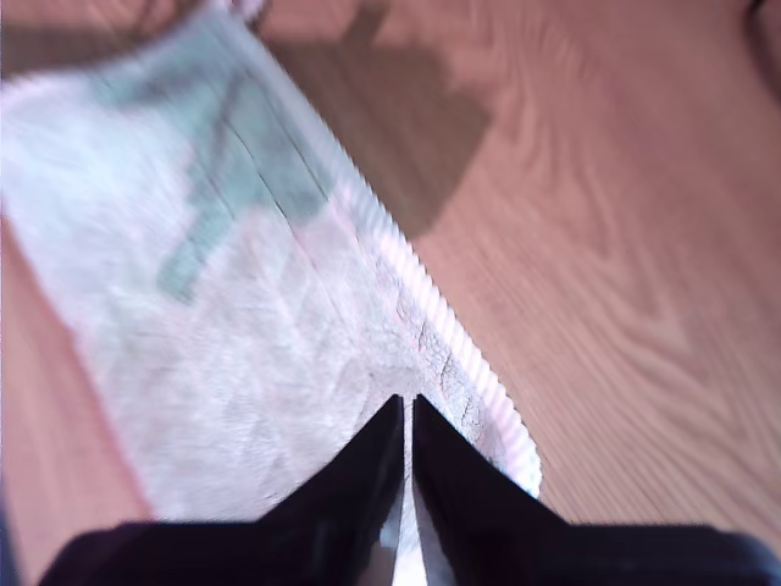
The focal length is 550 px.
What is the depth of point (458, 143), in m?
0.28
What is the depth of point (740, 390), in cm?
24.4
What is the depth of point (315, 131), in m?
0.28
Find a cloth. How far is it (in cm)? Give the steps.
Pixel: (242, 296)
Endpoints: (92, 379), (396, 228)
Size in the image = sqrt((396 - 92)**2 + (379 - 228)**2) = 339 px
True size ~ 14.8 cm
Depth = focal length * true size / size in the image = 550 * 14.8 / 339 = 24.0 cm
